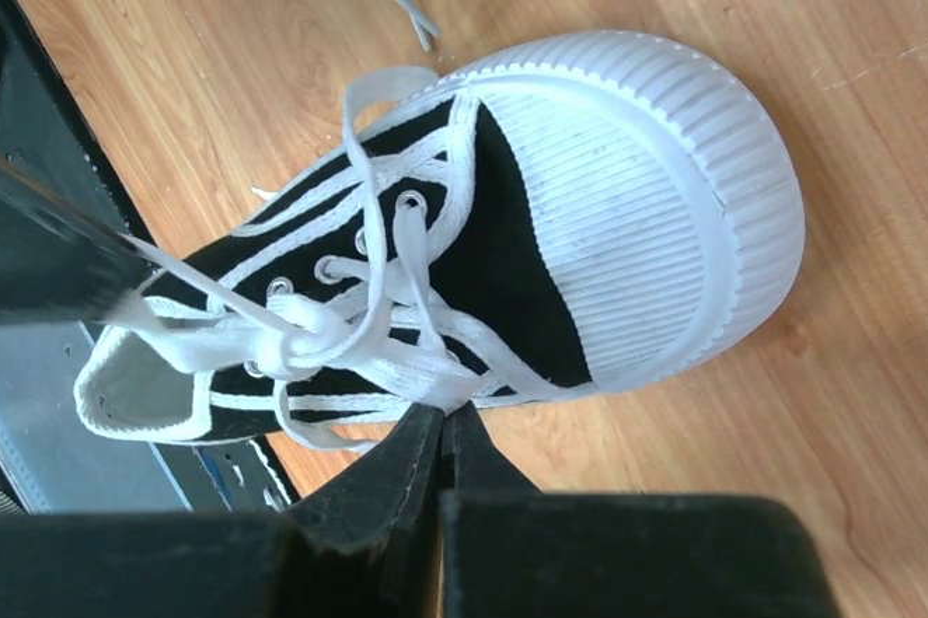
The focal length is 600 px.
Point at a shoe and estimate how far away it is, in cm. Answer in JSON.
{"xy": [569, 195], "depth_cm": 13.2}
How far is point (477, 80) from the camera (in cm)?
14.1
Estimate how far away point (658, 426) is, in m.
0.185
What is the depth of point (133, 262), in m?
0.112
